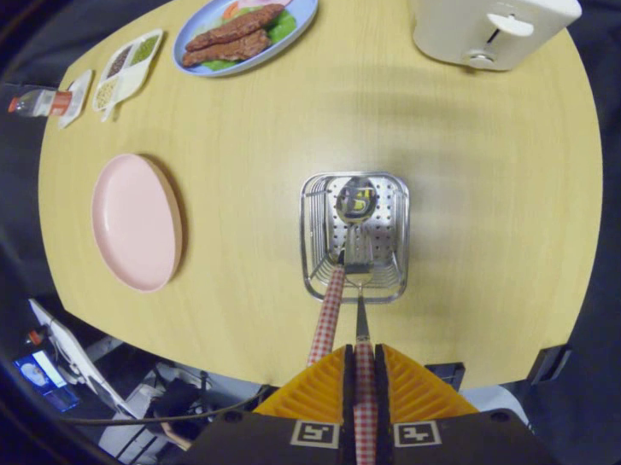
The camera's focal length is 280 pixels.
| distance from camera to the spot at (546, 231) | 9.1 in |
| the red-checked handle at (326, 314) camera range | 6.4 in |
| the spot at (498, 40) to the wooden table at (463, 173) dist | 6.6 in |
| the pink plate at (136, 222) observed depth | 13.8 in |
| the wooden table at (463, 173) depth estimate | 9.7 in |
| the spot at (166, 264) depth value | 13.8 in |
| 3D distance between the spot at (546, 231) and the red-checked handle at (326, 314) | 10.8 in |
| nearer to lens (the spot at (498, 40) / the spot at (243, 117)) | the spot at (498, 40) |
